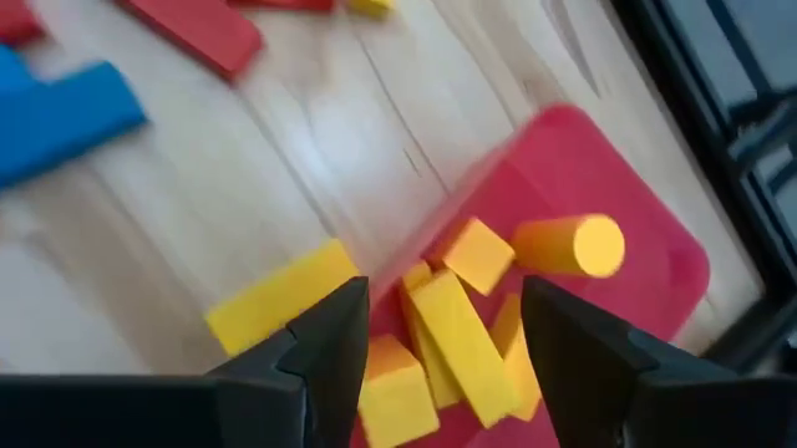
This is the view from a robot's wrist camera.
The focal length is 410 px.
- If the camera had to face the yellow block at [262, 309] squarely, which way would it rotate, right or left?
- Left
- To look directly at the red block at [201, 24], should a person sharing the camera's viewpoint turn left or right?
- Left
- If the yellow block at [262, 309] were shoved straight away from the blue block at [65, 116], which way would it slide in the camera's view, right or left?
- Right
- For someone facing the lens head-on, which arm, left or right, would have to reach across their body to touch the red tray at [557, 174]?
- Right
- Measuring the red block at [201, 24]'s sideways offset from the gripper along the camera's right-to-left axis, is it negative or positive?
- Positive
